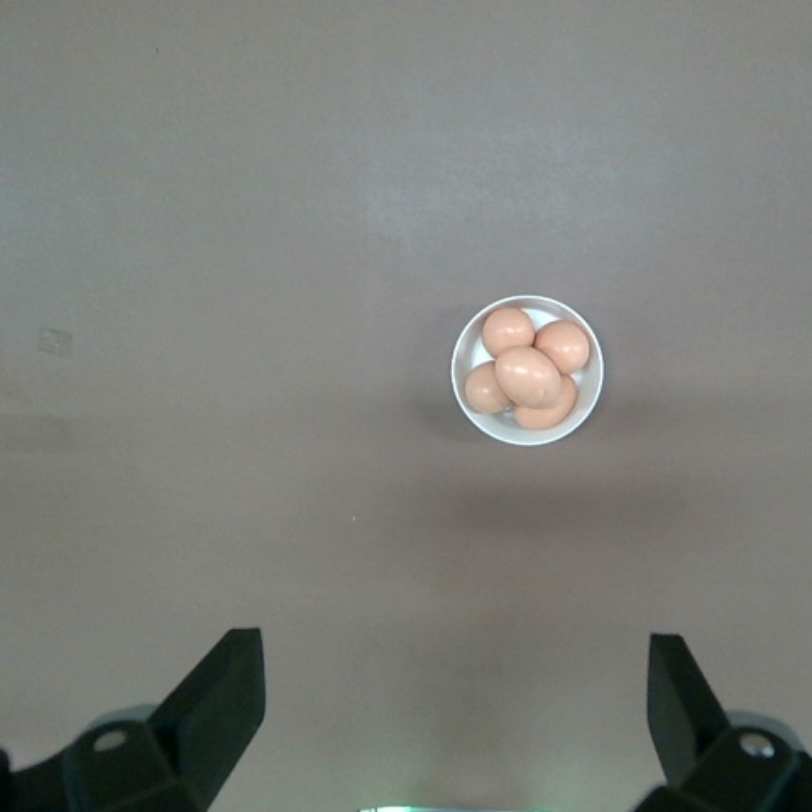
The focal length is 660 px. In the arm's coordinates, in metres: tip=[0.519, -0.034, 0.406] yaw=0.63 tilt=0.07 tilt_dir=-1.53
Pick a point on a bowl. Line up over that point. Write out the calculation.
Bowl: pixel (474, 413)
Going straight down, the gripper lands at: (505, 403)
Offset right in the image: about -0.026 m
Offset up in the image: about -0.010 m
Image right, in the arm's axes = (cos(yaw), sin(yaw)) = (cos(0.63), sin(0.63)) = (0.808, 0.589)
Image up, in the arm's axes = (-sin(yaw), cos(yaw)) = (-0.589, 0.808)
Move = offset right * image right + offset up * image up = -0.026 * (0.808, 0.589) + (-0.010) * (-0.589, 0.808) = (-0.015, -0.023) m
Target = tip + move = (0.519, -0.034) + (-0.015, -0.023) = (0.504, -0.057) m
Distance to move = sqrt((-0.015)^2 + (-0.023)^2) = 0.027 m
Already lined up (within 0.02 m)? 0.027 >= 0.02, so no
